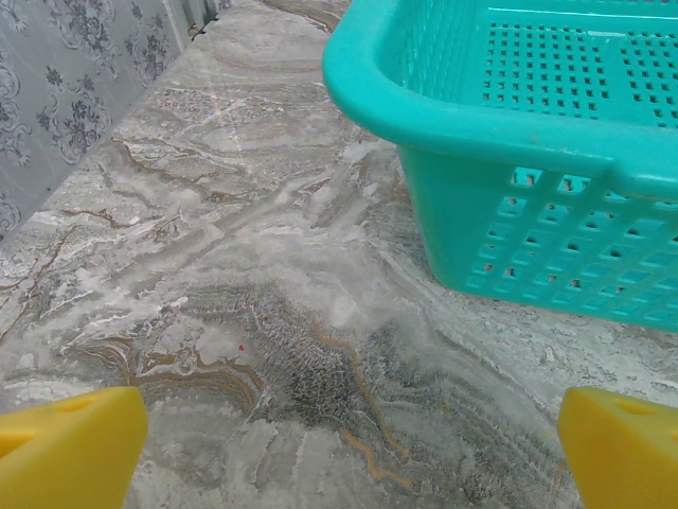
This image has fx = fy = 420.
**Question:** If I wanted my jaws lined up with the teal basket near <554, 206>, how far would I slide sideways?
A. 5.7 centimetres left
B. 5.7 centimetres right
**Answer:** B. 5.7 centimetres right

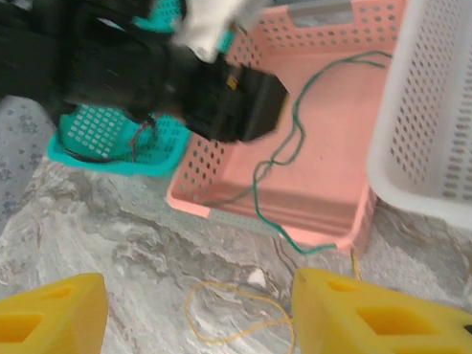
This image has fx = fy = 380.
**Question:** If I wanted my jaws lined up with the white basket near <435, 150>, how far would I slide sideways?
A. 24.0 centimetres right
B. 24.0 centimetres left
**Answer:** A. 24.0 centimetres right

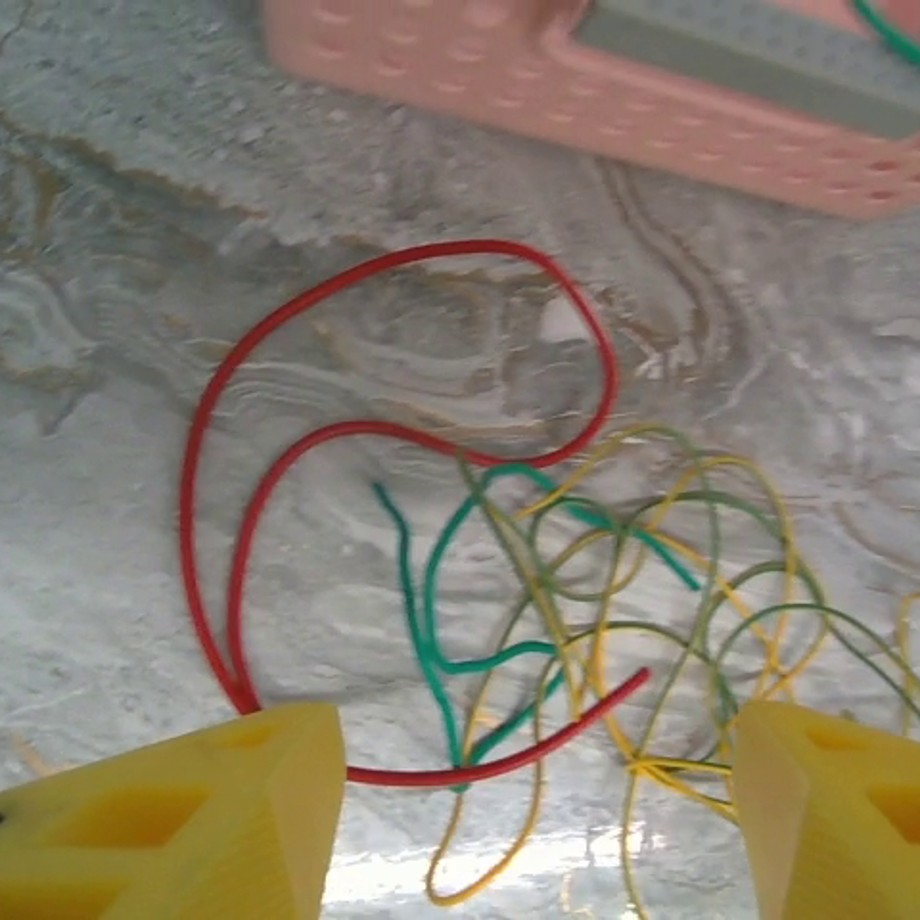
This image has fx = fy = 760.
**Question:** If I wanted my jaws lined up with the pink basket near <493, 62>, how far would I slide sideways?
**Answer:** 1.0 centimetres left

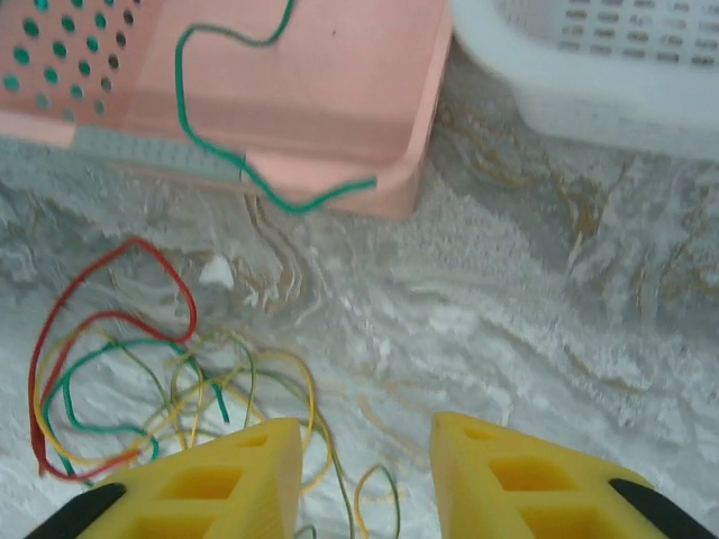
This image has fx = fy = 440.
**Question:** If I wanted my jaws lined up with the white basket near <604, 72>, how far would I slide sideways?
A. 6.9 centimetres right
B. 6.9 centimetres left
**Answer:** A. 6.9 centimetres right

